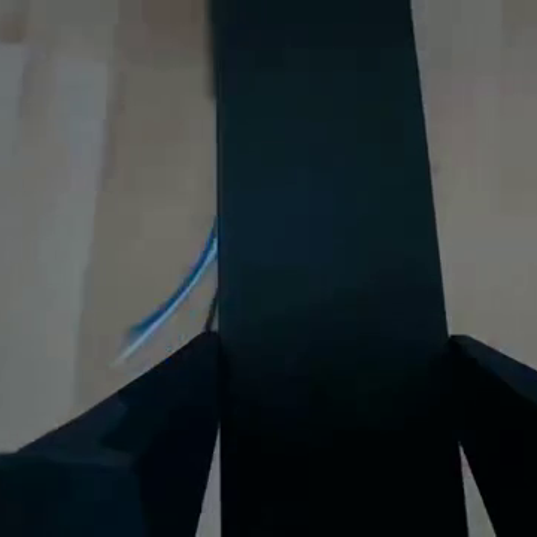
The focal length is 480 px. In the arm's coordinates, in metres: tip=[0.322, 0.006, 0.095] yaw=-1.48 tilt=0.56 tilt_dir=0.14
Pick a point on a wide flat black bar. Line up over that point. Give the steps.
Wide flat black bar: at (321, 224)
Going straight down, the gripper lands at: (331, 352)
Gap right in the picture ≈ -0.002 m
Gap up in the picture ≈ 0.026 m
Picture right, in the arm's axes = (cos(yaw), sin(yaw)) = (cos(-1.48), sin(-1.48)) = (0.091, -0.996)
Picture up, in the arm's axes = (-sin(yaw), cos(yaw)) = (0.996, 0.091)
Move = gap right · picture right + gap up · picture up = -0.002 · (0.091, -0.996) + 0.026 · (0.996, 0.091) = (0.026, 0.004) m
New position = tip + move = (0.322, 0.006) + (0.026, 0.004) = (0.348, 0.010) m
Length of the move = √(0.026² + 0.004²) = 0.026 m
Lined up to begin with (within 0.02 m)? 0.026 ≥ 0.02, so no
